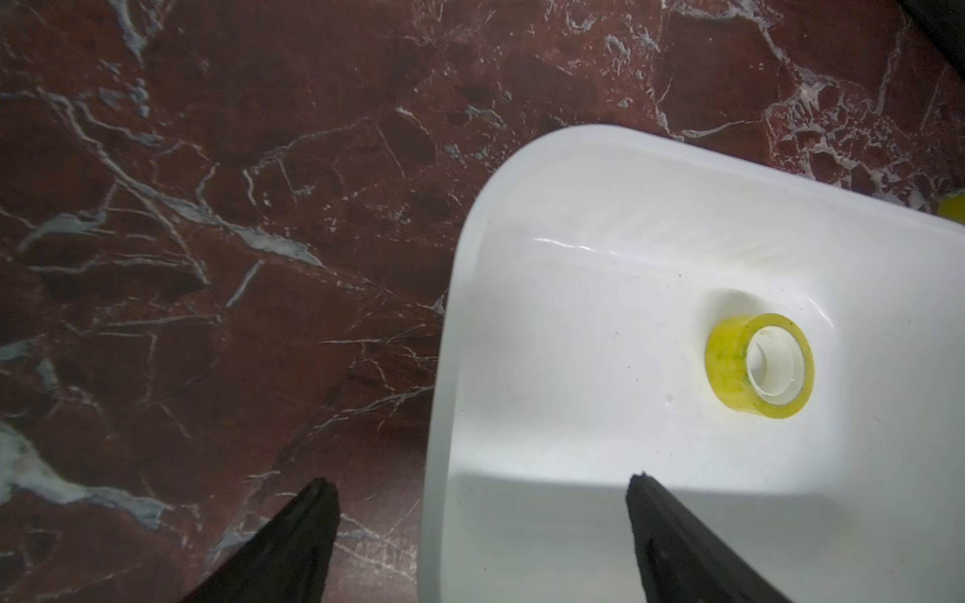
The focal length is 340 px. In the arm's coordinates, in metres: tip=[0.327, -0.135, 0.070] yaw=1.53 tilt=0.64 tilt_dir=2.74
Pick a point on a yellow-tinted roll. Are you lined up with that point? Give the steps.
Yellow-tinted roll: at (729, 342)
Where the gripper would land if it went straight down: (450, 440)
Error right in the picture ~ 0.139 m
Error up in the picture ~ 0.039 m
Picture right, in the arm's axes = (cos(yaw), sin(yaw)) = (cos(1.53), sin(1.53)) = (0.041, 0.999)
Picture up, in the arm's axes = (-sin(yaw), cos(yaw)) = (-0.999, 0.041)
Move = error right * picture right + error up * picture up = 0.139 * (0.041, 0.999) + 0.039 * (-0.999, 0.041) = (-0.033, 0.140) m
Target = tip + move = (0.327, -0.135) + (-0.033, 0.140) = (0.294, 0.005) m
Distance to move = sqrt((-0.033)**2 + 0.140**2) = 0.144 m
Lined up (within 0.02 m)? 0.144 >= 0.02, so no
